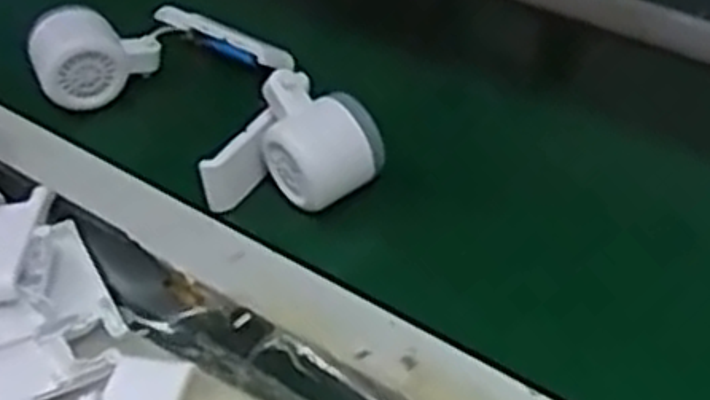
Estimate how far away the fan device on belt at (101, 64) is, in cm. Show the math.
Edge pixels: (63, 7), (347, 197)
True span ~ 22.2 cm
Span in pixels = sqrt((347 - 63)**2 + (197 - 7)**2) = 342 px
Focal length ~ 1080 px
Distance from the camera = focal length * true span / span in pixels = 1080 * 22.2 / 342 = 70.1 cm
